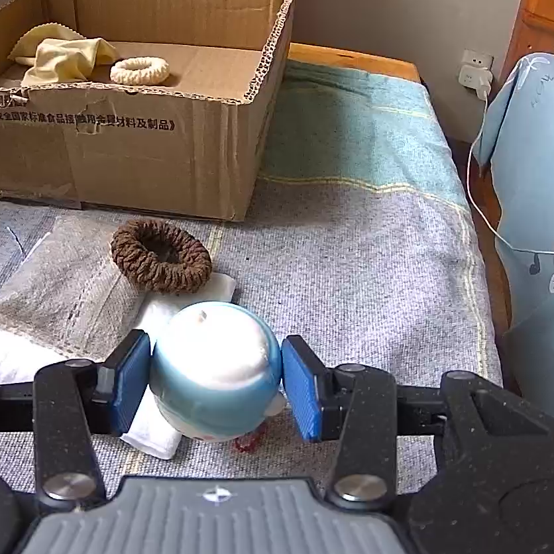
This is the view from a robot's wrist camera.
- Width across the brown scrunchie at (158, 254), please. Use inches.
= 1.9
